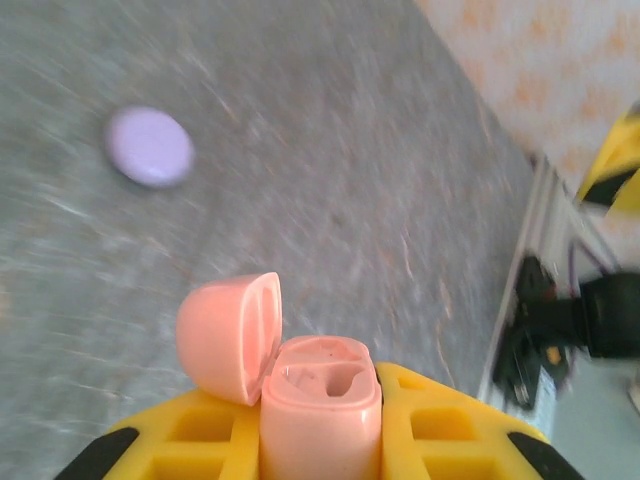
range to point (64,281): 8 inches
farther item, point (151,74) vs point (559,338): Point (559,338)
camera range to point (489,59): 23 inches
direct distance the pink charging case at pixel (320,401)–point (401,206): 14 inches
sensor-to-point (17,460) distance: 7 inches
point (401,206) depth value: 16 inches
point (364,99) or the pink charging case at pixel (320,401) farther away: Point (364,99)
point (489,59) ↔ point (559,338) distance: 16 inches
